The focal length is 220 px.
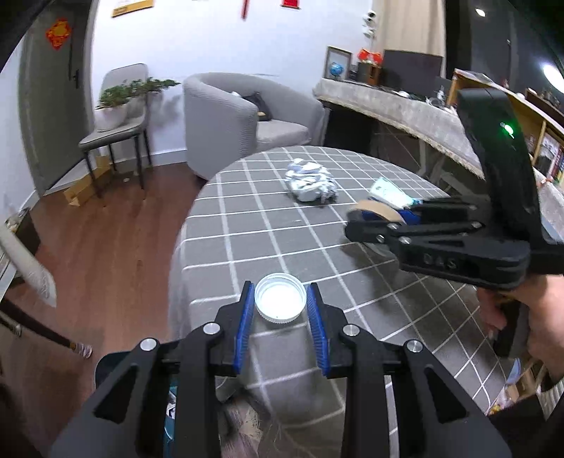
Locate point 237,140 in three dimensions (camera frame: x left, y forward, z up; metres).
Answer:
(0.175, 0.814, 0.376)

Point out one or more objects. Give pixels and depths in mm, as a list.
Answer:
- white bottle cap (280, 306): 124 mm
- brown cardboard tape roll (379, 208): 166 mm
- crumpled white paper ball (310, 183): 230 mm
- blue tissue pack (387, 192): 262 mm
- round table (246, 229): 203 mm

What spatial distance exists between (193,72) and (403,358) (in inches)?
64.89

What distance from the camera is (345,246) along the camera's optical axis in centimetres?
20.0

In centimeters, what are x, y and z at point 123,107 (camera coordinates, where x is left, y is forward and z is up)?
(89.1, 82.9, 71.1)

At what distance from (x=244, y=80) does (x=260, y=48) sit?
1.042 ft

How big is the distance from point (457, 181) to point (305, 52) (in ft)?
4.506

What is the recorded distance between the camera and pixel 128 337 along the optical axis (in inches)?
20.59

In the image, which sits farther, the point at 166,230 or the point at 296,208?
the point at 166,230

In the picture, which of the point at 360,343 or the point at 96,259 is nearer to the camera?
the point at 360,343

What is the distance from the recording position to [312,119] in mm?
1167

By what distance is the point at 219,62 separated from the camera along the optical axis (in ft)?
3.577

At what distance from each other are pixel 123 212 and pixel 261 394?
4.118 ft

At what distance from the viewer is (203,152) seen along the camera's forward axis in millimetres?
986

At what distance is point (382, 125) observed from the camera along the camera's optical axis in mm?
1466

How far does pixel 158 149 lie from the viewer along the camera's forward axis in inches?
53.47

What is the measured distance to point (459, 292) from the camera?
0.165m

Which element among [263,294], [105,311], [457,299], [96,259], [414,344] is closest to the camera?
[414,344]
